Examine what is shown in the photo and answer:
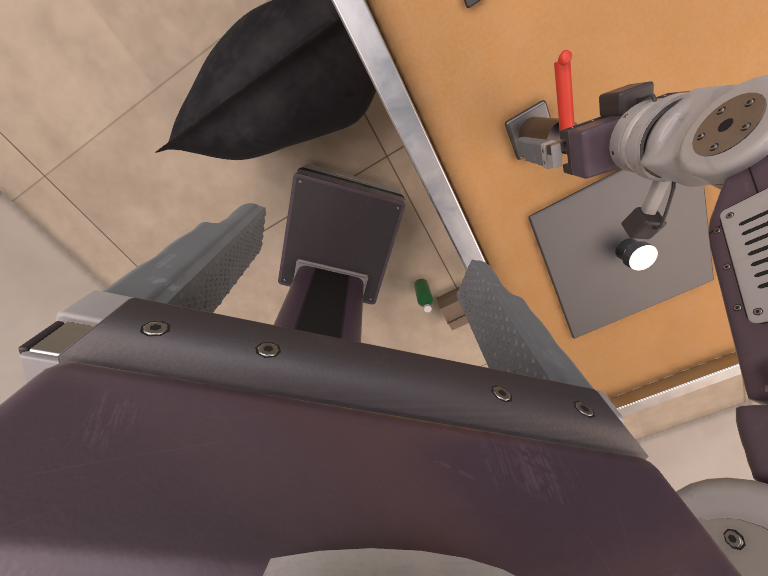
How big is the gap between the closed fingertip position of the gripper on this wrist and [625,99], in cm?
31.6

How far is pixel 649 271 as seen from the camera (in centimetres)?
69.8

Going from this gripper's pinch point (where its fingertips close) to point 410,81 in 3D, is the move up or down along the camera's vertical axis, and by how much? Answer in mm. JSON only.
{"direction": "up", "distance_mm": 305}

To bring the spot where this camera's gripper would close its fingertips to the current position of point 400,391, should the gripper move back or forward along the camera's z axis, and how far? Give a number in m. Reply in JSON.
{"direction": "back", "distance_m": 0.118}

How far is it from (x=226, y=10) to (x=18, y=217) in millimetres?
1170

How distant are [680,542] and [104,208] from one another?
1837mm

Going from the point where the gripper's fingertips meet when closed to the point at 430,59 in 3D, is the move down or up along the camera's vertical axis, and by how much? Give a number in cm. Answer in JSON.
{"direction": "up", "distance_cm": 33.1}

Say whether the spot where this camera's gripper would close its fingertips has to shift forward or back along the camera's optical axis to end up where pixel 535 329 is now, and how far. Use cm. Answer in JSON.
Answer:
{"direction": "back", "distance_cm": 5.4}

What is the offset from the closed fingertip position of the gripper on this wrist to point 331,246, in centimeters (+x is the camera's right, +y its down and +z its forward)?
(-18.4, -13.4, 106.7)

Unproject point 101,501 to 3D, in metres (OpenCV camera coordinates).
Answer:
(-0.031, 0.024, 0.038)

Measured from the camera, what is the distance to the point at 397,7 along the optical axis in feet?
1.61

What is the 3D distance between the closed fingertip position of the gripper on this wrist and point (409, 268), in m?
1.40

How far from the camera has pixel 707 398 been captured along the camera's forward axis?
2.04 metres

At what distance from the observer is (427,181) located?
573 mm

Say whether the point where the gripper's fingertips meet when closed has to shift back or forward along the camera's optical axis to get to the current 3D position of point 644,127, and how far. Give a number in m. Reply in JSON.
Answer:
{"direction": "forward", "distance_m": 0.099}

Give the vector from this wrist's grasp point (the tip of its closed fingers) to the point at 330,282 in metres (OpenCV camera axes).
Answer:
(-0.180, -0.001, 1.016)

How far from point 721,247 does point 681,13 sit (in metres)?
0.54

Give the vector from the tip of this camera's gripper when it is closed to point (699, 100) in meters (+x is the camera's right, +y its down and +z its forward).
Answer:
(0.242, -0.120, 0.067)

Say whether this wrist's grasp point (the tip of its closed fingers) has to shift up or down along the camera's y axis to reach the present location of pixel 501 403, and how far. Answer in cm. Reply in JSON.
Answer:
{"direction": "down", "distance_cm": 4.3}

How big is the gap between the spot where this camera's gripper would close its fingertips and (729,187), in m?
0.23
